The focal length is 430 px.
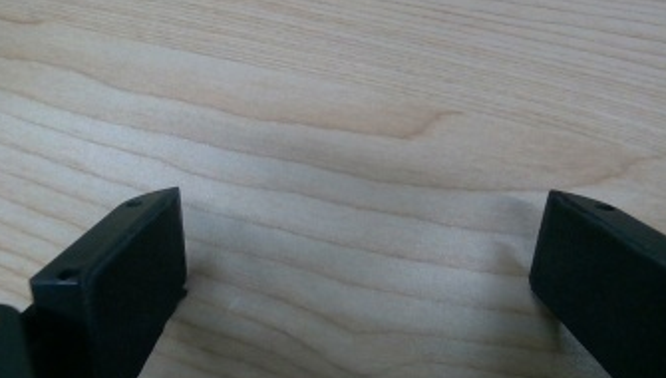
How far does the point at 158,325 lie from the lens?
0.250ft

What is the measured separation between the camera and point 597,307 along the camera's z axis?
0.243 feet

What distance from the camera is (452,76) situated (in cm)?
13.2

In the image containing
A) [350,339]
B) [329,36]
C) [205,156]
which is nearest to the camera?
[350,339]

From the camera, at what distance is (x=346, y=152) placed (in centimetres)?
11.8

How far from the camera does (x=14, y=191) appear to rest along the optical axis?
109 millimetres

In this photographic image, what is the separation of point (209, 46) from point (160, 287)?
85mm

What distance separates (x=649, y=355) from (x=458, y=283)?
0.135 ft

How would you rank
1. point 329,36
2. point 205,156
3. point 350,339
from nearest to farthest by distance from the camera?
point 350,339
point 205,156
point 329,36

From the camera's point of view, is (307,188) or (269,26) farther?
(269,26)

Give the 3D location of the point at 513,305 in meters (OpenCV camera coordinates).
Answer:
(0.041, 0.027, 0.100)

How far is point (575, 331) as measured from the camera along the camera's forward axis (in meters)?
0.08

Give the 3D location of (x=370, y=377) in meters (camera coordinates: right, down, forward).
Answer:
(0.008, 0.040, 0.091)

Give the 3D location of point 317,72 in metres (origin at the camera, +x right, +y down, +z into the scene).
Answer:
(-0.005, -0.035, 0.131)

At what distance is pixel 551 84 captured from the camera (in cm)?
13.1

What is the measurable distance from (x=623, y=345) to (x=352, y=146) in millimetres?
73

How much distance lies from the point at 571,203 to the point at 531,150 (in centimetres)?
4.2

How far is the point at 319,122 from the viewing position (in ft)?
0.40

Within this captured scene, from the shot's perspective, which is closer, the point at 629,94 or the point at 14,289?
the point at 14,289

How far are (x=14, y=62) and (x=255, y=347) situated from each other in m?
0.12

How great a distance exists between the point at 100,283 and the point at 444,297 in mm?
72

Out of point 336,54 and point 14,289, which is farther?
point 336,54

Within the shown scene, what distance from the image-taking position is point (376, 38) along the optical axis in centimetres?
13.8
